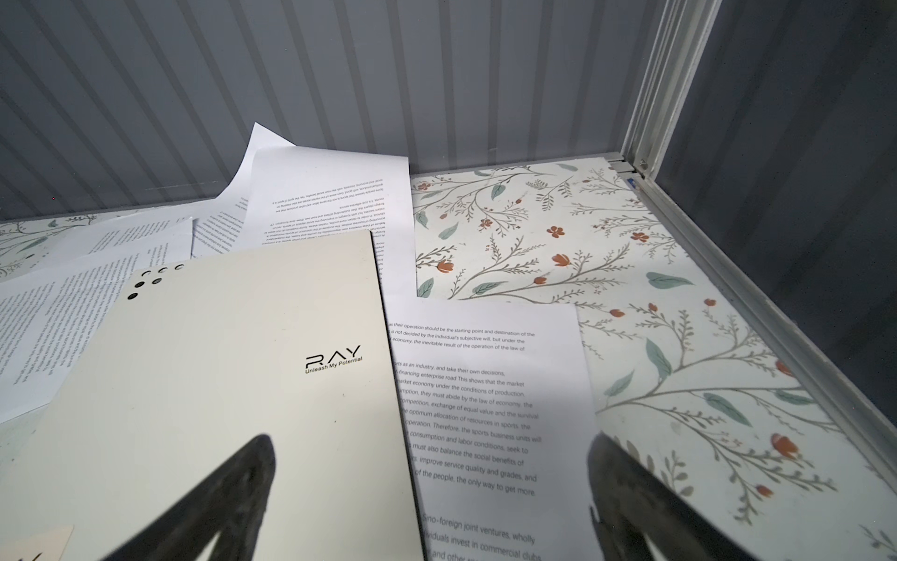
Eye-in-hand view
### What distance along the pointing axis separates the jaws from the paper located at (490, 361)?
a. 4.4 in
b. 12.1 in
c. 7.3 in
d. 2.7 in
a. 4.4 in

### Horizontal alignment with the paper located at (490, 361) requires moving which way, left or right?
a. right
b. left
a. right

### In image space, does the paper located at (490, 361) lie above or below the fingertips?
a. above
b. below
a. above

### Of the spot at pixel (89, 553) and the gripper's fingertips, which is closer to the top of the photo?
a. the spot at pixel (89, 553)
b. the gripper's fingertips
b. the gripper's fingertips

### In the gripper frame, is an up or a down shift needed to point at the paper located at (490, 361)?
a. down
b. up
a. down

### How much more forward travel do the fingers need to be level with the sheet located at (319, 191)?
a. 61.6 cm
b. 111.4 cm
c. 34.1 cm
c. 34.1 cm

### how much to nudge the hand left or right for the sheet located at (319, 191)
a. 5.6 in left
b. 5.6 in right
a. 5.6 in left

